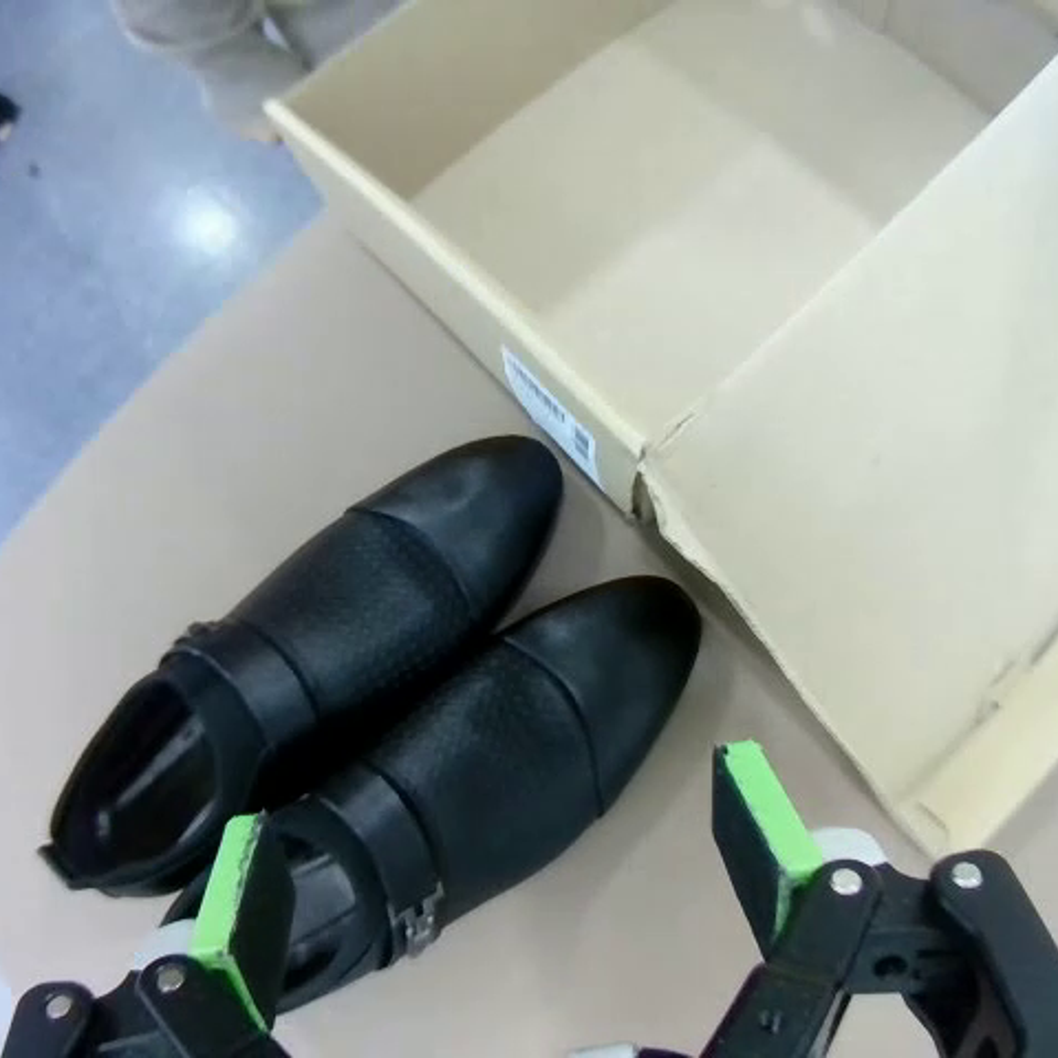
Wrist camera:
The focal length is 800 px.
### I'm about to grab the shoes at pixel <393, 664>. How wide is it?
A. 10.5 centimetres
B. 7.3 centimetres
B

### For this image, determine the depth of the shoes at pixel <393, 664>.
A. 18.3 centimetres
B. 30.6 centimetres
B

